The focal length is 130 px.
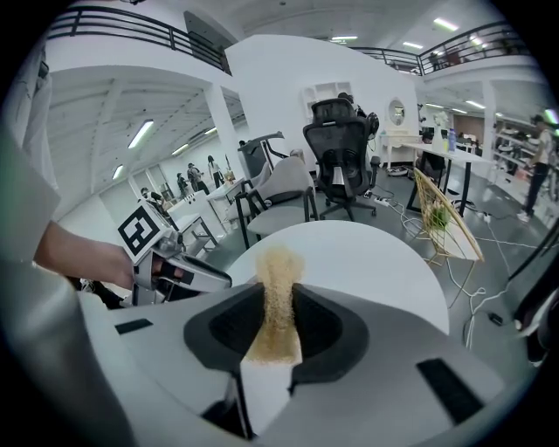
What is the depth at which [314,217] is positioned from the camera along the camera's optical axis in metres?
0.940

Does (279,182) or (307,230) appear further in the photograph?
(279,182)

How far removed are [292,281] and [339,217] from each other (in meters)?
1.486

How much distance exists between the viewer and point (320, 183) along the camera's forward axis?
1251mm

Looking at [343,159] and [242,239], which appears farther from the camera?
[242,239]

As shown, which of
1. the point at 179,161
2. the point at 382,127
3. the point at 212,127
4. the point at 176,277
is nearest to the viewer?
the point at 176,277

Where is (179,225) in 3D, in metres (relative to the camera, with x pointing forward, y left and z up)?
(1.323, 1.181, -0.056)

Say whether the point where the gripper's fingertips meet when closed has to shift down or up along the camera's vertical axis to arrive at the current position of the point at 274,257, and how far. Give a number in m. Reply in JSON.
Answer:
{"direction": "up", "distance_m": 0.020}

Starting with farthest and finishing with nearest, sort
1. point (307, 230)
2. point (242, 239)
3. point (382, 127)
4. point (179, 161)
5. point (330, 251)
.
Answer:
point (179, 161), point (382, 127), point (242, 239), point (307, 230), point (330, 251)

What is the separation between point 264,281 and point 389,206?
6.221 feet

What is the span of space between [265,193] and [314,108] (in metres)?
0.787

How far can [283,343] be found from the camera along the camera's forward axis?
96 millimetres

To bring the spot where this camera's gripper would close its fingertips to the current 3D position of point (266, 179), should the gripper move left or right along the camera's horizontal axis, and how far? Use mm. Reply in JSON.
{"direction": "left", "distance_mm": 114}

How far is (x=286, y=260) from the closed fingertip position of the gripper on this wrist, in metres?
0.023

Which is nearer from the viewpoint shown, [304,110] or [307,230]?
[307,230]

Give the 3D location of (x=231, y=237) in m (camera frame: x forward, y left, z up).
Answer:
(1.851, 0.722, -0.236)

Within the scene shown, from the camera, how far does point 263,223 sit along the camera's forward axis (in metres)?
0.967

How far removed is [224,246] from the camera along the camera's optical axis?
5.590ft

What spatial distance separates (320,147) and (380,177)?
6.279 feet

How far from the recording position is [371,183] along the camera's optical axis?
112.1 cm

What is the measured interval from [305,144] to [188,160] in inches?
196.92

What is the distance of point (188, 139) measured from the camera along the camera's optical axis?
428.0 centimetres

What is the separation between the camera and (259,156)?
181.5 centimetres

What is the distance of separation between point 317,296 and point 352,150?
3.816ft

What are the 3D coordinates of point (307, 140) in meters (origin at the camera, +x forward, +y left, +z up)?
(1.032, -0.232, 0.705)

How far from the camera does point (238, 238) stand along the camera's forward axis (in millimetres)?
1772

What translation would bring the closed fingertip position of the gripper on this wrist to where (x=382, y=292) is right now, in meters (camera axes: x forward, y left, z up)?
(0.088, -0.200, -0.084)
